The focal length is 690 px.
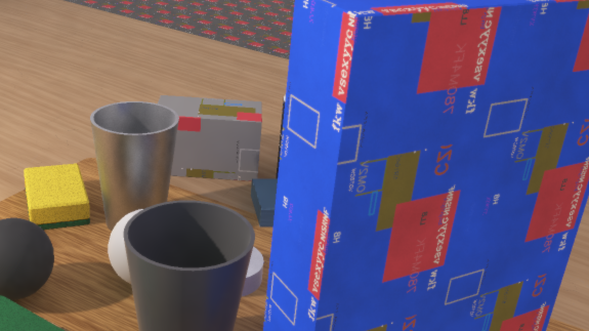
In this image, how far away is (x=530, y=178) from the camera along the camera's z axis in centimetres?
42.3

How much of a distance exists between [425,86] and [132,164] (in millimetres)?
340

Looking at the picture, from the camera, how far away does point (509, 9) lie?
0.352m

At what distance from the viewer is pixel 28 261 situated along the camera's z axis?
1.709 feet

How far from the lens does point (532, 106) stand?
1.293 feet

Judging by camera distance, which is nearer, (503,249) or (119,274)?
(503,249)

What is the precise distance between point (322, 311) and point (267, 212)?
1.041ft

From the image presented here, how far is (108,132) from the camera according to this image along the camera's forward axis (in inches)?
23.44

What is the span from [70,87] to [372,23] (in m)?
0.783

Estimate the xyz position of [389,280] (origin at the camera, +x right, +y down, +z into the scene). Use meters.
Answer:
(0.053, 0.065, 0.394)

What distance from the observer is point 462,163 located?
38.4 centimetres

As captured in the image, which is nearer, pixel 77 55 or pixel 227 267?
pixel 227 267

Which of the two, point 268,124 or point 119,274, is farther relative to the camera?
point 268,124

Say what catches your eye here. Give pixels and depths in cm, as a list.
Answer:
- ball [11, 258]: 51.4 cm
- cup [186, 294]: 44.4 cm

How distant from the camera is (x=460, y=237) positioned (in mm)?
412

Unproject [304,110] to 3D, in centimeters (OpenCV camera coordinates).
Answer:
(0.5, -2.8, 35.3)

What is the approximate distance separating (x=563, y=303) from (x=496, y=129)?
0.311 meters

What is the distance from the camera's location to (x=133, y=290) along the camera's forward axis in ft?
1.543
